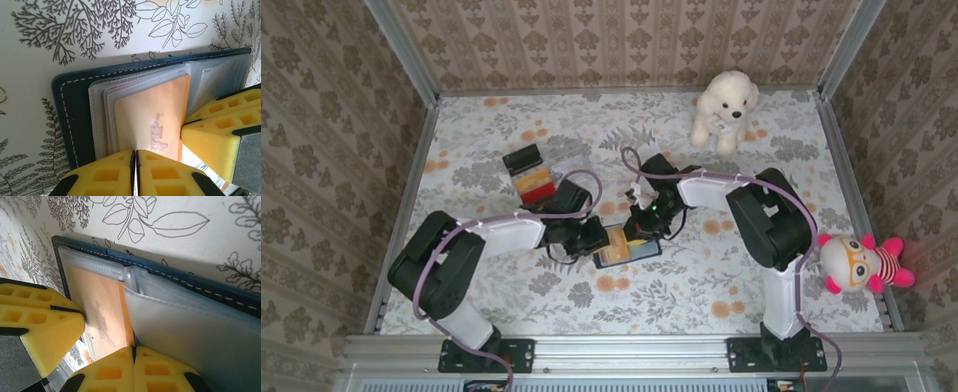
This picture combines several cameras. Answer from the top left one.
Query: Can you tell how far the orange card seen at 150,118 is from the camera?
Result: ~94 mm
Query: What horizontal-and-vertical displacement aligns the gripper with the orange card seen at 150,118?
Result: 10 mm right, 20 mm up
